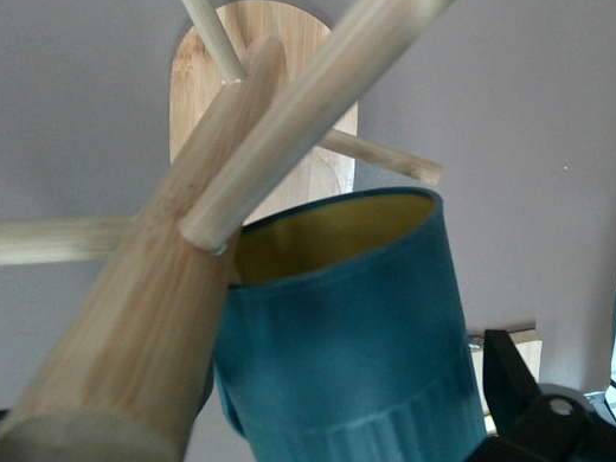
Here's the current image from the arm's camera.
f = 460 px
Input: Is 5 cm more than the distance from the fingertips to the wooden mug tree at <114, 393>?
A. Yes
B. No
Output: B
